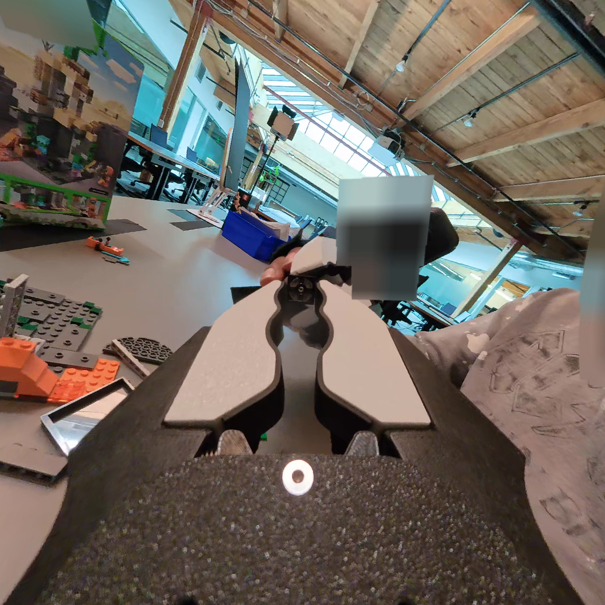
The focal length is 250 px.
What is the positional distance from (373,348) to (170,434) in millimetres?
63

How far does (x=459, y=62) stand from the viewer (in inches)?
120.14

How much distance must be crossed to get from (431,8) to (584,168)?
2.855 meters

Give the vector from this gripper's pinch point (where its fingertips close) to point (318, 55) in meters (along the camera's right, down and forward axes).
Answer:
(0.262, -4.045, 4.019)

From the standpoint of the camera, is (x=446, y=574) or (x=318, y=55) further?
(x=318, y=55)

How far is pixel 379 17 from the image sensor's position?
121.05 inches

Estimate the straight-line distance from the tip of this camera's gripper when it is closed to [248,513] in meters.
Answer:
0.110

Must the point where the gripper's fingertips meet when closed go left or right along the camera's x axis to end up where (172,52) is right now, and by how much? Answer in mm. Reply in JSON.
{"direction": "left", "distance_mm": 2510}

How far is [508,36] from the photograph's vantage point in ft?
7.587

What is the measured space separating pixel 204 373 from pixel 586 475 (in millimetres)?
324

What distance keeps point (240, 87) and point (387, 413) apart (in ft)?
4.147

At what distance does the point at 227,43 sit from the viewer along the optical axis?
4787mm

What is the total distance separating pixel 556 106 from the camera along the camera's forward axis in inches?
114.51

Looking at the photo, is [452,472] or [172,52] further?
[172,52]

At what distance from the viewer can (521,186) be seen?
4391 mm

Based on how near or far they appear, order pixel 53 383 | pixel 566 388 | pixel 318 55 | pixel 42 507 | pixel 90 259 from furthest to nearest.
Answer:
pixel 318 55 > pixel 90 259 > pixel 566 388 > pixel 53 383 > pixel 42 507

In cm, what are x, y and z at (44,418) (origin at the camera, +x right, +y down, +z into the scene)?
(-16.0, 7.2, 15.8)

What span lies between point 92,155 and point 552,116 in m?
4.684

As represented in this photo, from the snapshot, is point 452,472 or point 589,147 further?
point 589,147

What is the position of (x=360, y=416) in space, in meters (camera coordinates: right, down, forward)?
(0.015, 0.029, 0.064)

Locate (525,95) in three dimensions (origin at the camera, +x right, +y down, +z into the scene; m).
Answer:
(2.618, -2.437, 2.985)

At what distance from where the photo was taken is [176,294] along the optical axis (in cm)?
39.2

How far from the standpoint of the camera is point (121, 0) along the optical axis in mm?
4001

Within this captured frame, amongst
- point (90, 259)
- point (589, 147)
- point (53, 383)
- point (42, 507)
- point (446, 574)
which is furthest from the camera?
point (589, 147)

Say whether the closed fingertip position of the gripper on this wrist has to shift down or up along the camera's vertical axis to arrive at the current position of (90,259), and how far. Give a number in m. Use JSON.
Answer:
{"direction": "up", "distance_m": 0.050}

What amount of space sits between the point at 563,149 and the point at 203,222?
4745 mm

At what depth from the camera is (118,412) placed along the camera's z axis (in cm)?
6.4
